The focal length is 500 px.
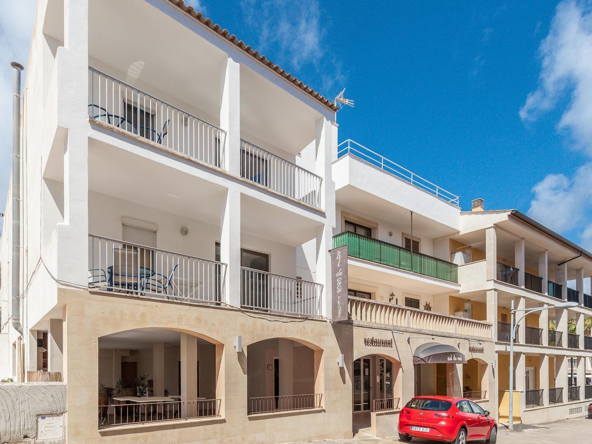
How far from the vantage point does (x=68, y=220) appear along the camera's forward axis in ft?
33.5

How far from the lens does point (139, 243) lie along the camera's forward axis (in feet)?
48.2

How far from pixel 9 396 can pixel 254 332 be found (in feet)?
20.3

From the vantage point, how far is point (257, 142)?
18423 millimetres

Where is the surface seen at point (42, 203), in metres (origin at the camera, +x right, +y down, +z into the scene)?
(-6.46, -0.48, 12.81)

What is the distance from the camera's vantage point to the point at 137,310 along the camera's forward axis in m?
11.0

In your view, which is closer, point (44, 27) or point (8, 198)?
point (44, 27)

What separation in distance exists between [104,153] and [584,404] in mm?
35901

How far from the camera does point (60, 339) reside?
479 inches

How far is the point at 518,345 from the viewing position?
88.2 feet

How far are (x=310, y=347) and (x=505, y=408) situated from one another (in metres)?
15.8

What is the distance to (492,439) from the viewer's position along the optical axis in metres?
17.4

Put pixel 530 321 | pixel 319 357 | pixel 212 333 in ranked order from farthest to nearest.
pixel 530 321, pixel 319 357, pixel 212 333

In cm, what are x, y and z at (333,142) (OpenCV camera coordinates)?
(176, -369, 2329)

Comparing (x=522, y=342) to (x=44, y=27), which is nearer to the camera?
(x=44, y=27)

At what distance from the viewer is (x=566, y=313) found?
1284 inches

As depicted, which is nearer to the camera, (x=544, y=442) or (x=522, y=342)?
(x=544, y=442)

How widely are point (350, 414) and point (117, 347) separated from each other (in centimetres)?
870

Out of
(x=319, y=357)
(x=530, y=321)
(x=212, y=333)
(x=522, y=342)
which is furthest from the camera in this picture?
(x=530, y=321)

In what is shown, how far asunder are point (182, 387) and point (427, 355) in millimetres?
10318

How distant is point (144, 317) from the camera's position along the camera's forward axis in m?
11.1

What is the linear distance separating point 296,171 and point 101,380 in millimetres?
10749

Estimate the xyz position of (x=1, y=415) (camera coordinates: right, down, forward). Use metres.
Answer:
(-5.18, 3.40, 8.82)
